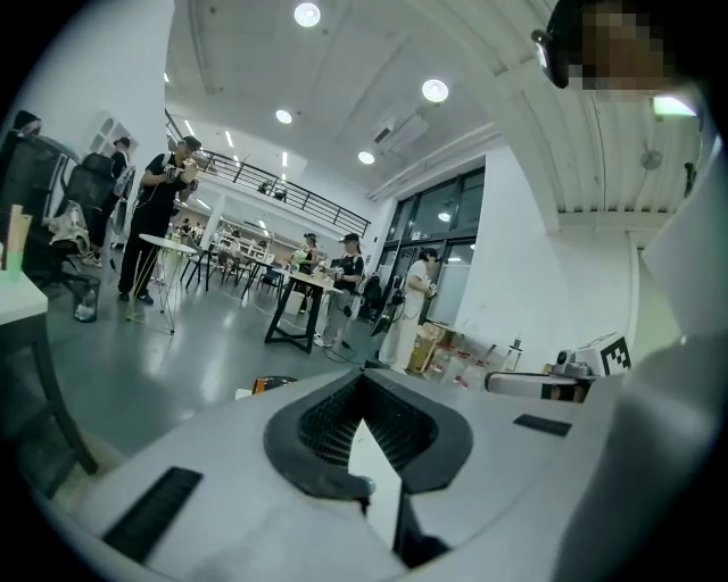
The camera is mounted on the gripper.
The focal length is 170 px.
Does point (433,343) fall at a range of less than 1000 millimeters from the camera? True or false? false
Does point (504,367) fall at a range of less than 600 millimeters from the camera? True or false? false
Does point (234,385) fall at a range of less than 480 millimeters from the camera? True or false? false
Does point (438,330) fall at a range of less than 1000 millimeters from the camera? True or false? false
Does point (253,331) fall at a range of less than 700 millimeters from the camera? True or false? false
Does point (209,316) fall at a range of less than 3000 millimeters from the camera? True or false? true
